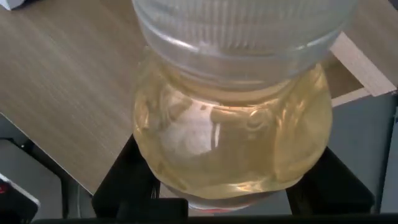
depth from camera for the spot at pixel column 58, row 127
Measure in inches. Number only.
13.1
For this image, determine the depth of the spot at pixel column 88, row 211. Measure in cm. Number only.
89.2
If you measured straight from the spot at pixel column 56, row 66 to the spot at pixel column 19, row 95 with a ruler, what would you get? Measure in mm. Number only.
73
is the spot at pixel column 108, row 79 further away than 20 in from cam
No
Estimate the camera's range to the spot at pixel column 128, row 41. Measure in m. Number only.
0.437
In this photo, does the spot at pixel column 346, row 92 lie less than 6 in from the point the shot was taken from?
No
